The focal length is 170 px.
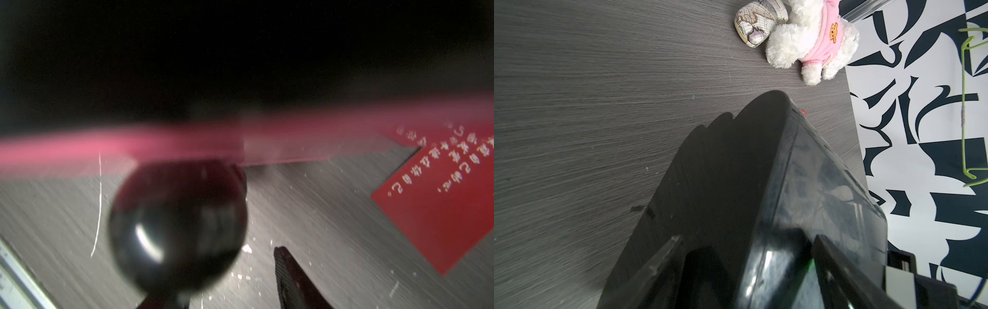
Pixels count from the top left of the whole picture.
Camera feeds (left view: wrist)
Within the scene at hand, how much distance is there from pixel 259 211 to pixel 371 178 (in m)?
0.122

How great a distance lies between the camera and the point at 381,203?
7.01 inches

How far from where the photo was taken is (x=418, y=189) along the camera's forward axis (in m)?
0.176

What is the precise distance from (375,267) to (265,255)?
111 mm

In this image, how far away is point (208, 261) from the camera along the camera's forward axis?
0.058 metres

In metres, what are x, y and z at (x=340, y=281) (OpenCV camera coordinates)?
(0.104, 0.120, 0.177)

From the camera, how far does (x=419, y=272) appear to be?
17.2 centimetres

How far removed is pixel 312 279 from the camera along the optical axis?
179mm

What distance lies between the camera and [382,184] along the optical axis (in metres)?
0.179

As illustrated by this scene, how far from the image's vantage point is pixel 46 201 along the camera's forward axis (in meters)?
0.207

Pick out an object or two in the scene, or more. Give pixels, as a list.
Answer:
- black knobs (177, 227)

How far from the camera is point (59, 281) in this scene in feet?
0.653

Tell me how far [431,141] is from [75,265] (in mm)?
409

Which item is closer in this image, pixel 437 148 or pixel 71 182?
pixel 437 148

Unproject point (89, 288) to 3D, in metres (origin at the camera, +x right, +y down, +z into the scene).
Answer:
(-0.170, 0.141, 0.196)

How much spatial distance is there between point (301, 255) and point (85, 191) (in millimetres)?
254

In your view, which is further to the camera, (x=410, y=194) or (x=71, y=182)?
(x=71, y=182)
